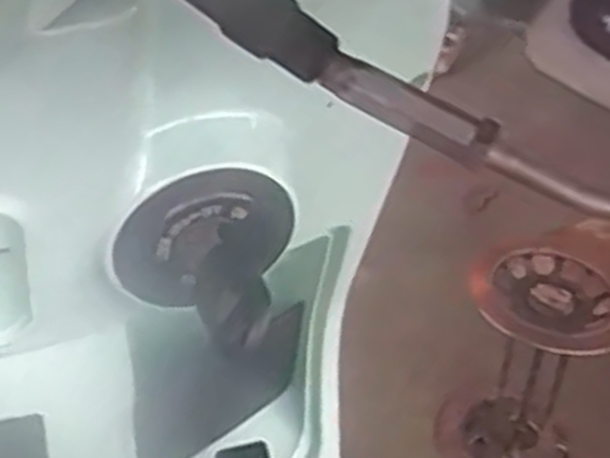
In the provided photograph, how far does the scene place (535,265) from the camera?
4.074 feet

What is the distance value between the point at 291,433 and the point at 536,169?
0.466m

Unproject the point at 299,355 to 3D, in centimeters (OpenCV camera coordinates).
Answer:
(-0.4, 7.7, 58.6)

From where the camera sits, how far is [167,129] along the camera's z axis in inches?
12.25

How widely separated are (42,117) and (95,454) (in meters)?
0.287

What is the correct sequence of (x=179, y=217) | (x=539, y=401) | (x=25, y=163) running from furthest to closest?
1. (x=539, y=401)
2. (x=179, y=217)
3. (x=25, y=163)

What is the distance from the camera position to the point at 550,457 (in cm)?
133.4

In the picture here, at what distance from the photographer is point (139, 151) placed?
310mm

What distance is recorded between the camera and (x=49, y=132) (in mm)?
268

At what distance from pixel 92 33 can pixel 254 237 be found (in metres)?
0.113

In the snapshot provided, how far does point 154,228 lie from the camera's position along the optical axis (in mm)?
324

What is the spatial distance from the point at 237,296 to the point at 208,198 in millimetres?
35

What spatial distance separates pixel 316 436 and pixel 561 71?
0.513 m

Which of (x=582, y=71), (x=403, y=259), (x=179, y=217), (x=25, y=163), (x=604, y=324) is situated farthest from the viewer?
(x=403, y=259)

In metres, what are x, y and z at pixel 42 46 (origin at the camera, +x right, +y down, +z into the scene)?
(-0.066, -0.046, 0.237)

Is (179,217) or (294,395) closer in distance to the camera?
(179,217)

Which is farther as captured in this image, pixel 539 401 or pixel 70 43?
pixel 539 401

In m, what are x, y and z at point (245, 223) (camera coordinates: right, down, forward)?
(-0.020, -0.002, 0.331)

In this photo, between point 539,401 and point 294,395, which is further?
point 539,401

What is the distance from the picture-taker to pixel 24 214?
29.3cm

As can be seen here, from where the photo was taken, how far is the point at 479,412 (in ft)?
4.590

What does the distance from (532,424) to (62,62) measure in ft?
3.963

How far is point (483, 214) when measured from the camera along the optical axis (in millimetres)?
1788
